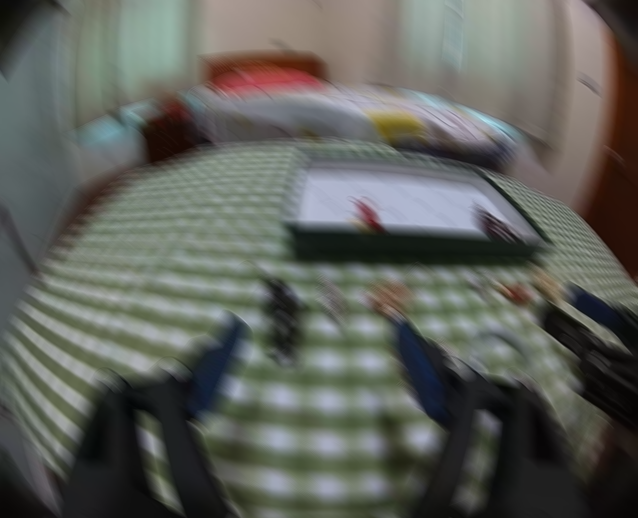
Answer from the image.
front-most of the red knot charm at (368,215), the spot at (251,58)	the red knot charm at (368,215)
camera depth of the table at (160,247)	24 centimeters
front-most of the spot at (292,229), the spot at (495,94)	the spot at (292,229)
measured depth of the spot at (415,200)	33 centimeters
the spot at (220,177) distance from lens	38 centimeters
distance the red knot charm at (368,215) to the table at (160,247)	24 centimeters
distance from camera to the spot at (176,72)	143 centimeters
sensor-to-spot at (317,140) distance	71 centimeters
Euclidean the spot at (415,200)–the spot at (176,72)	237 centimeters
